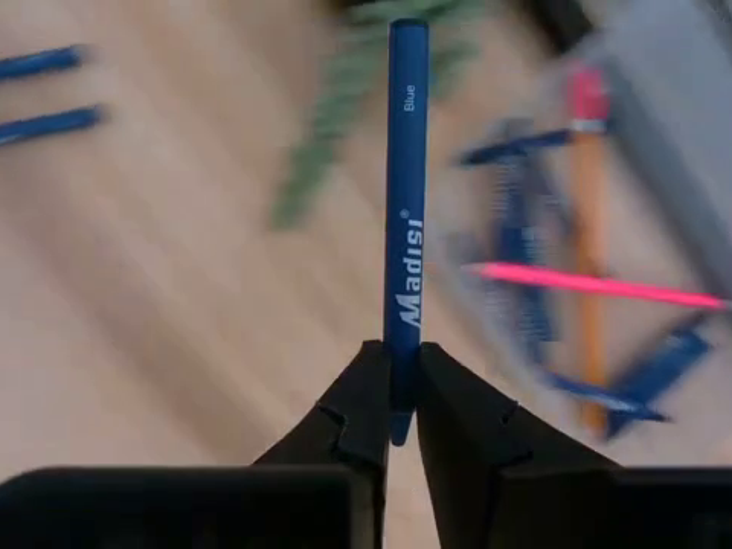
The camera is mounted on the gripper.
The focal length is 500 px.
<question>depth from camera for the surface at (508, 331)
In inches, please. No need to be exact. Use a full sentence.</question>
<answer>Along the camera's viewing axis, the surface at (508, 331) is 11 in out.</answer>
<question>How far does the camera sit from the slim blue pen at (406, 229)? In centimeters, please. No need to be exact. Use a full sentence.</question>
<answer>The slim blue pen at (406, 229) lies at roughly 9 cm from the camera.</answer>
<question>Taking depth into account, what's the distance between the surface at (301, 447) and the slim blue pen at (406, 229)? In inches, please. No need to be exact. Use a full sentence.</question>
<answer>The vector from the surface at (301, 447) to the slim blue pen at (406, 229) has a length of 2 in.</answer>
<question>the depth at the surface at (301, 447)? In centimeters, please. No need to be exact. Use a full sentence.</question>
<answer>Seen from the camera, the surface at (301, 447) lies at a depth of 6 cm.</answer>
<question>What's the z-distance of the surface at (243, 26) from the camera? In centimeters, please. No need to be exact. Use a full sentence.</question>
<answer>The surface at (243, 26) is at a depth of 24 cm.</answer>
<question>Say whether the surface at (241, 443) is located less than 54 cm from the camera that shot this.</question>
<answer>Yep.</answer>
